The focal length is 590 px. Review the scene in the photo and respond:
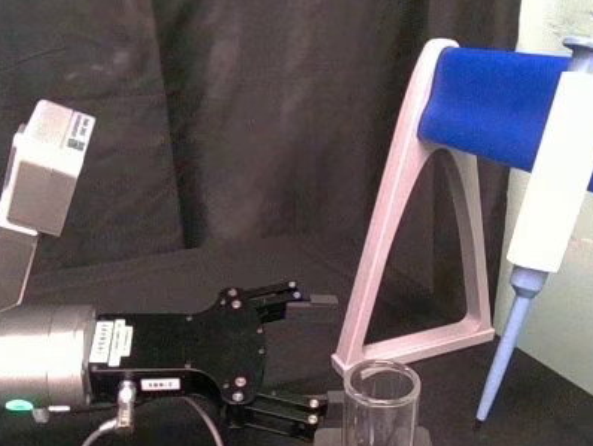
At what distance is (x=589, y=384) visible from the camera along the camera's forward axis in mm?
835

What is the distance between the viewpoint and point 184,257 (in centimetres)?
74.7

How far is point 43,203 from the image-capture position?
0.798 ft

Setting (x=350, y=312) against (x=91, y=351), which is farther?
(x=350, y=312)

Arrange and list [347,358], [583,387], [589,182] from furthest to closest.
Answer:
1. [583,387]
2. [347,358]
3. [589,182]

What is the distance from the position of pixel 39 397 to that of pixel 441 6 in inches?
26.71

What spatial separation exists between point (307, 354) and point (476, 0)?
1.743ft

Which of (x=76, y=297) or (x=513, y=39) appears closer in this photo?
(x=76, y=297)

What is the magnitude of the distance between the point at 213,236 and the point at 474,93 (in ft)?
1.525

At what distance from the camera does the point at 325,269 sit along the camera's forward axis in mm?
708

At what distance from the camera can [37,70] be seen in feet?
2.098

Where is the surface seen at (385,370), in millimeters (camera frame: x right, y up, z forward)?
(22, -36, 140)

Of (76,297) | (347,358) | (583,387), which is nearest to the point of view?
(347,358)

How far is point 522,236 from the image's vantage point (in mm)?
309

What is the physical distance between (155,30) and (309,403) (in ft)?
1.635

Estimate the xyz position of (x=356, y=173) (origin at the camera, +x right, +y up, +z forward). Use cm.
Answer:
(8.5, 6.7, 82.3)

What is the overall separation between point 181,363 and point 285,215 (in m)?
0.496

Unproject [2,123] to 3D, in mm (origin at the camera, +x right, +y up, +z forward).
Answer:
(-312, 105, 646)

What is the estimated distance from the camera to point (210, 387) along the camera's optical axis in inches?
12.93

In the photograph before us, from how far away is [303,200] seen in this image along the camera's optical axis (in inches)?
31.90

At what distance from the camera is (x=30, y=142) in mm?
234

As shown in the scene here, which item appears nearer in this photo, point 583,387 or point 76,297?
point 76,297
